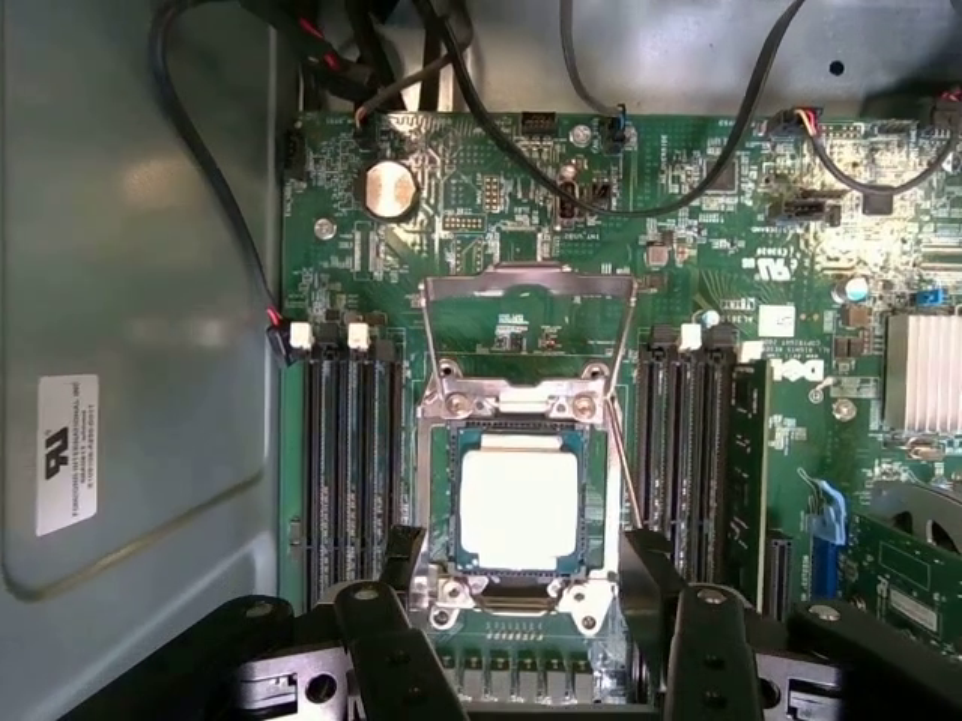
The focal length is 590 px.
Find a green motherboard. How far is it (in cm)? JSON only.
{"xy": [779, 278], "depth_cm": 21.7}
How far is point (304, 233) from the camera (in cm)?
22.1
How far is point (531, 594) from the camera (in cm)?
22.0
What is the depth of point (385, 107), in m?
0.221
